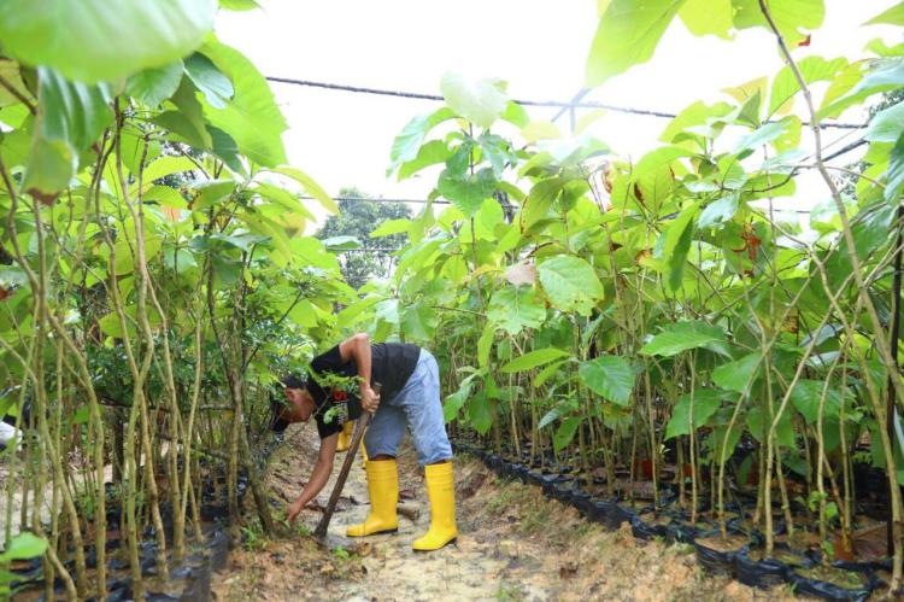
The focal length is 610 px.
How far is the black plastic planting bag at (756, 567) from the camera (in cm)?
138.8
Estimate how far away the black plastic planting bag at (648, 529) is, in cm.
185.7
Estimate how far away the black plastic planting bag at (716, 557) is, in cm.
152.0
